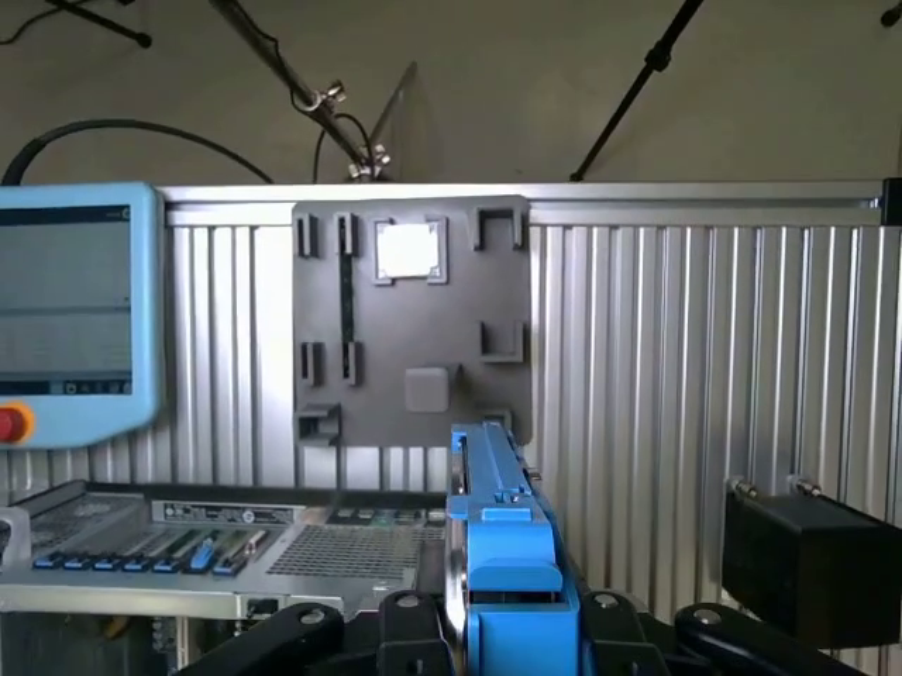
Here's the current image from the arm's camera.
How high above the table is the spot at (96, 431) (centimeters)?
4.4

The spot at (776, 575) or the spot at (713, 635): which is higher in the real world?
spot at (713, 635)

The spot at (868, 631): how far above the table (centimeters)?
9.7

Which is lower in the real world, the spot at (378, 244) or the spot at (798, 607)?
spot at (378, 244)

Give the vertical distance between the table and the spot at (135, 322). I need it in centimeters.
4.0

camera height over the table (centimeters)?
48.8

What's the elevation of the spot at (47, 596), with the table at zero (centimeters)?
17.0

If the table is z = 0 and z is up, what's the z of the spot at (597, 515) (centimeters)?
0.0

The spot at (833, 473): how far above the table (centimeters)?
0.0

